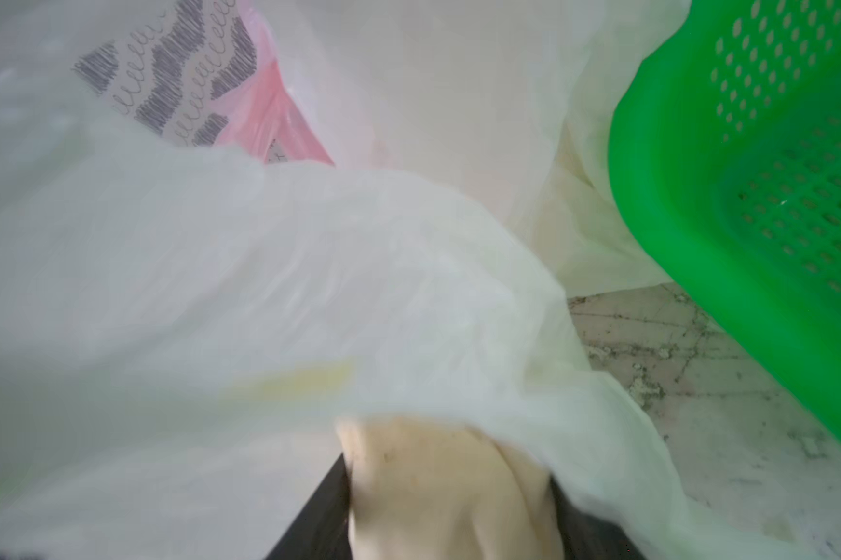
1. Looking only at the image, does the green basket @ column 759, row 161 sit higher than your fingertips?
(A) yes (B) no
(A) yes
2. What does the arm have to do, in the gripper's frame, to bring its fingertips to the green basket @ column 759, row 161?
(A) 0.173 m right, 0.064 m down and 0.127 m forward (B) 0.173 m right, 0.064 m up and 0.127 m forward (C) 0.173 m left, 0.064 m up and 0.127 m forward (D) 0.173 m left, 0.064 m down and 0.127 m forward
(B) 0.173 m right, 0.064 m up and 0.127 m forward
